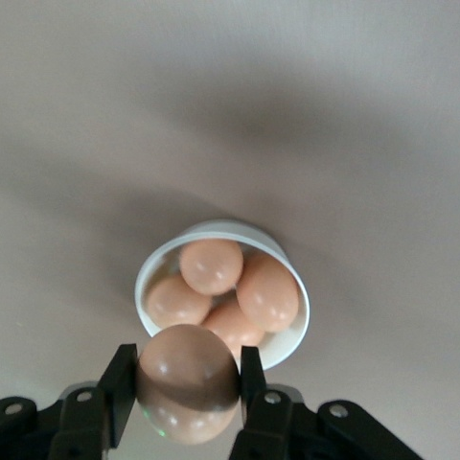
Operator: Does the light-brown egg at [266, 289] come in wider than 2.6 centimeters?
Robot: yes
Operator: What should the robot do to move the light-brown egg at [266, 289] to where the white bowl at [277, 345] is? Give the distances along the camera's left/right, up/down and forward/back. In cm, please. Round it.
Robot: right: 1 centimeter / down: 4 centimeters / forward: 3 centimeters
